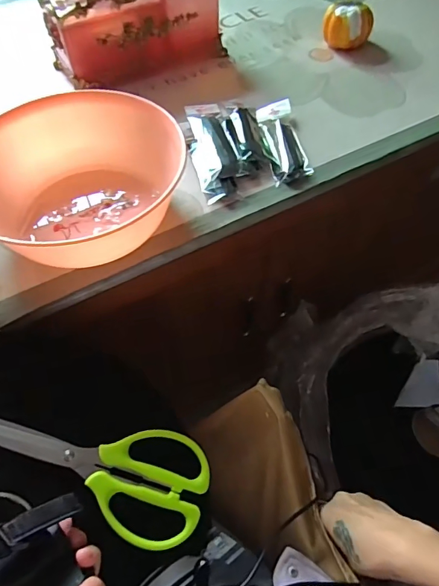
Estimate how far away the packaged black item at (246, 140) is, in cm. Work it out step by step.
Opposite edges: (230, 106), (256, 174)
Real size ≈ 9.9 cm
Apparent size = sqrt((256 - 230)^2 + (174 - 106)^2) = 73 px
Focal length ≈ 410 px
Distance = focal length * real size / apparent size = 410 * 9.9 / 73 = 55.6 cm
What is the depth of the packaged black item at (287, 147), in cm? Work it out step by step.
Opposite edges: (269, 104), (296, 182)
Real size ≈ 11.3 cm
Apparent size = sqrt((296 - 269)^2 + (182 - 104)^2) = 83 px
Distance = focal length * real size / apparent size = 410 * 11.3 / 83 = 55.8 cm
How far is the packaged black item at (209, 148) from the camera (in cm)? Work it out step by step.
Opposite edges: (199, 105), (226, 198)
Real size ≈ 12.8 cm
Apparent size = sqrt((226 - 199)^2 + (198 - 105)^2) = 97 px
Distance = focal length * real size / apparent size = 410 * 12.8 / 97 = 54.1 cm
